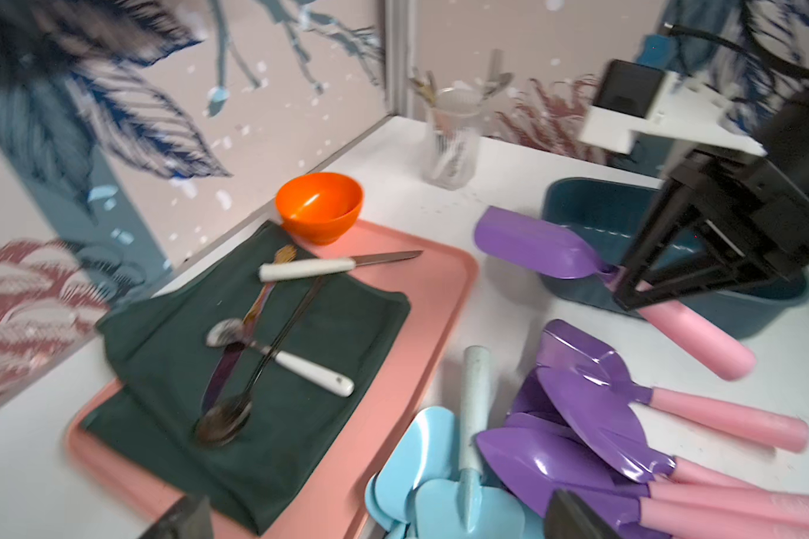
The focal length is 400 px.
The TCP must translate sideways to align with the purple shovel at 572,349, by 19 cm right.
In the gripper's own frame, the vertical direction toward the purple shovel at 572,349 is down.
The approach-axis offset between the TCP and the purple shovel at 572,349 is 25 cm.
